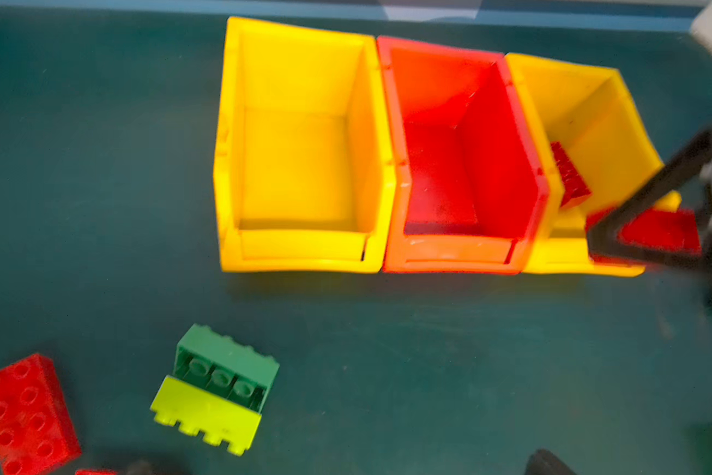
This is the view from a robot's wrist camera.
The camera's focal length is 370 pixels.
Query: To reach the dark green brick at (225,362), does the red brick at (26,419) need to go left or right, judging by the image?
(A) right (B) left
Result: (A) right
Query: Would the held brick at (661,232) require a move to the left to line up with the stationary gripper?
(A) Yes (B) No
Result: (A) Yes
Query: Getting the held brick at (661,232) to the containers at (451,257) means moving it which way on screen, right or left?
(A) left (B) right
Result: (A) left
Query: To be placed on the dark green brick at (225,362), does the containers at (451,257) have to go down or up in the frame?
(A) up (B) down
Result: (B) down
